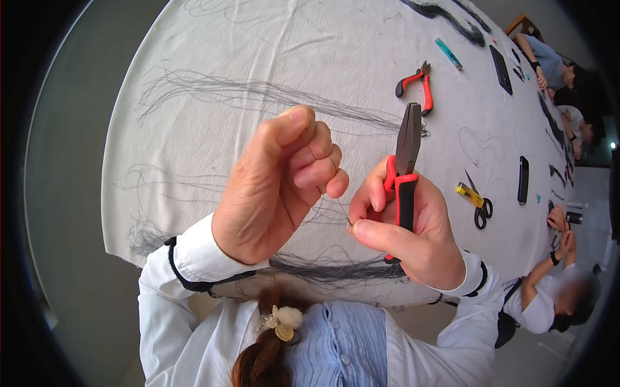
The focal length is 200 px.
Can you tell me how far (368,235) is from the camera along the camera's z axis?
123 millimetres

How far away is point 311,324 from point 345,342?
0.055m

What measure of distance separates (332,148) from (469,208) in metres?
0.343

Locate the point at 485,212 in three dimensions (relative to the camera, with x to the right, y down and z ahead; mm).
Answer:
(346, 37, 319)

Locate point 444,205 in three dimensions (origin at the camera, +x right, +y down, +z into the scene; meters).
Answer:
(0.087, 0.007, 0.124)

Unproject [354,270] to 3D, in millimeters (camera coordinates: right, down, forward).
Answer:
(46, 114, 282)

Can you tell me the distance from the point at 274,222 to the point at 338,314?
16.3cm

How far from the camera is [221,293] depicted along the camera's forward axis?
25.9 centimetres

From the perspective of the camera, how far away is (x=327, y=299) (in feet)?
0.917

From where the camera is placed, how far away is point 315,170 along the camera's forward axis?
0.119 m

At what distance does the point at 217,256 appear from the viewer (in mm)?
118

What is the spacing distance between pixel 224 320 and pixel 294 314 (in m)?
0.093

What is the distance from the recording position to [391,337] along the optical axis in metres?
0.182

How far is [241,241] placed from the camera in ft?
0.373

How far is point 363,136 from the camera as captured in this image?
0.883 feet

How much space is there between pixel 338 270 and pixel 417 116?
9.68 inches

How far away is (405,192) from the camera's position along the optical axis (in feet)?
0.369

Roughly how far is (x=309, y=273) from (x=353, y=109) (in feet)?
0.802
